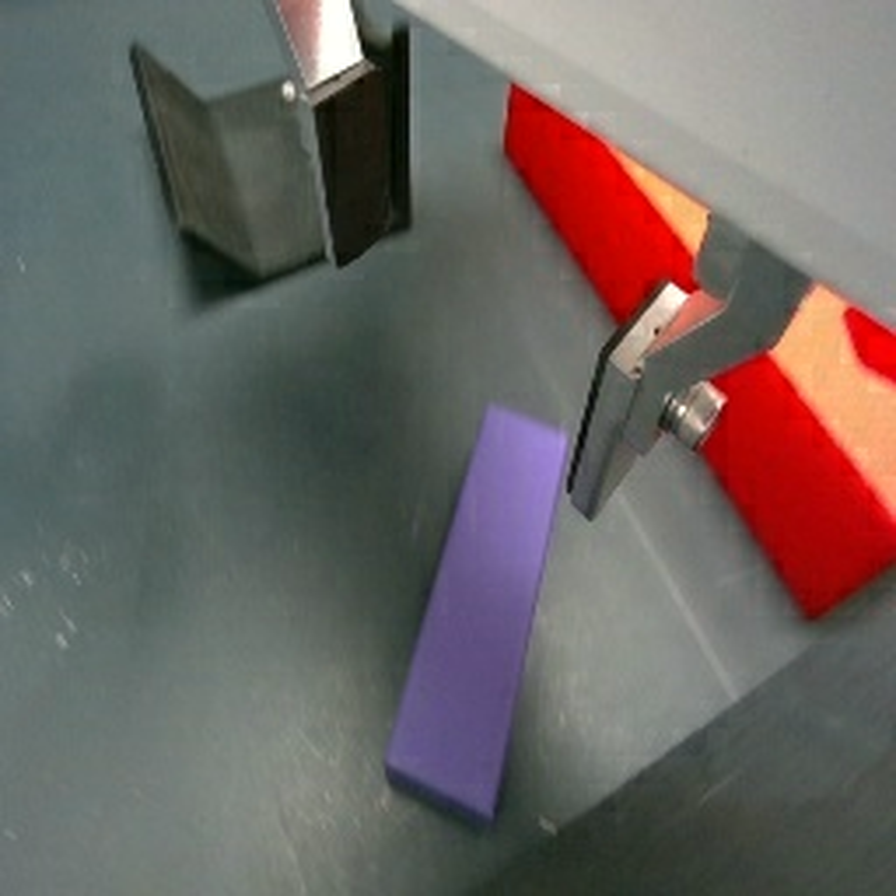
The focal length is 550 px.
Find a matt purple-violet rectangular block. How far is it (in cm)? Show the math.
Position in the image: (453, 729)
Edges: (432, 602), (531, 622)
Apparent size = √((531 - 432)² + (622 - 602)²) = 101 px
True size ≈ 3.1 cm
Depth = focal length × true size / apparent size = 550 × 3.1 / 101 = 16.9 cm
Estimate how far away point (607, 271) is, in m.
0.248
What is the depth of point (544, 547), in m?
0.179
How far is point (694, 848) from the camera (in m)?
0.136
